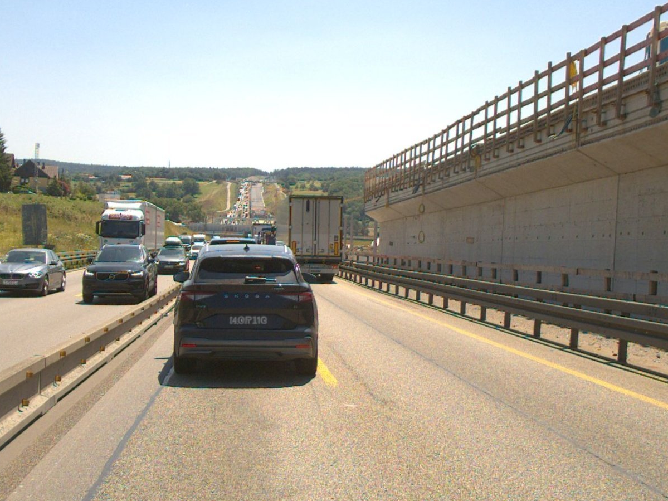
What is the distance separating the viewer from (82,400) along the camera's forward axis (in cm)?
908

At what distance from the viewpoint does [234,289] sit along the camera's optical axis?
1034 cm

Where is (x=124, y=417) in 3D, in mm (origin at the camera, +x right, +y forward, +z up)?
(-1929, 8183, -1469)

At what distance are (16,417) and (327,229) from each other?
3588 centimetres

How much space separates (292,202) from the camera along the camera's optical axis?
4256cm

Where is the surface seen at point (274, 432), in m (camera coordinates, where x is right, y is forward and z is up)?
(-0.51, 7.68, -1.48)

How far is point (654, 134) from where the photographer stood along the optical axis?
64.6 ft

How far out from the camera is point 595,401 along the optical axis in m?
9.92

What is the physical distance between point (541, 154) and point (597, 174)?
1957 millimetres

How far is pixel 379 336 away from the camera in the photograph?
55.0 ft

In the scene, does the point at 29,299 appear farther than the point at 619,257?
Yes

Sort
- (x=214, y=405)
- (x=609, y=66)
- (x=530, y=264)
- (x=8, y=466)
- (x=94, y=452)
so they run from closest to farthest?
(x=8, y=466)
(x=94, y=452)
(x=214, y=405)
(x=609, y=66)
(x=530, y=264)

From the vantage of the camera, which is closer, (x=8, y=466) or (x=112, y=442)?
(x=8, y=466)

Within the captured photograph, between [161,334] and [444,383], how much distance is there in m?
7.29

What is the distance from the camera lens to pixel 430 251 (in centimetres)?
4635

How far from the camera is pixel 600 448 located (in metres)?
7.39

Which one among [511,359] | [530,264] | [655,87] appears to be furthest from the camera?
[530,264]

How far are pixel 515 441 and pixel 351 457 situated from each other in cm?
154

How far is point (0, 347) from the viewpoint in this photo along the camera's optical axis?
549 inches

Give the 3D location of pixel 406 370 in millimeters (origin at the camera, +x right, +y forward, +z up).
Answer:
(962, 12086, -1526)

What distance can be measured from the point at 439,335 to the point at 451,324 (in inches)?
113

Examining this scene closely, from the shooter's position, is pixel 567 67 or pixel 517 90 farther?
pixel 517 90

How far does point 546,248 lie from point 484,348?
47.8ft
